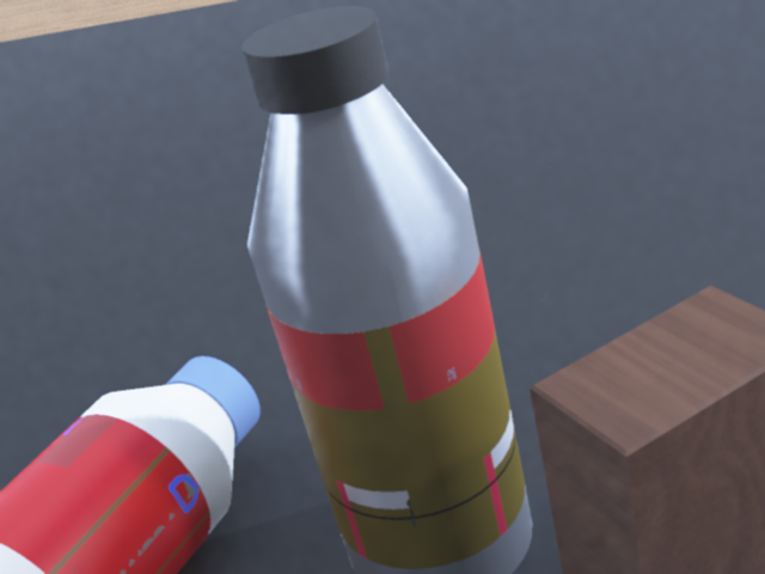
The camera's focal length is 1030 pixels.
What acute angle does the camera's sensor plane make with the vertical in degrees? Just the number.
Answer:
30
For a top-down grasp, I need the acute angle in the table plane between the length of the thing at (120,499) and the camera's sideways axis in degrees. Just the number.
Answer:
62
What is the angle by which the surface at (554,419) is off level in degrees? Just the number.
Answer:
90
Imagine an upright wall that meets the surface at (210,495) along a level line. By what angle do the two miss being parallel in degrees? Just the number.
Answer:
2
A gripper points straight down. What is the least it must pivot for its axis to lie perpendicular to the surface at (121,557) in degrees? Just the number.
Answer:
72
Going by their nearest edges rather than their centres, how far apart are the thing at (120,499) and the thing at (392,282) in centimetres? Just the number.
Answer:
3.2
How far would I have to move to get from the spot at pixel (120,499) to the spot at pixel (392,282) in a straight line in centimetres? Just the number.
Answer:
10.4
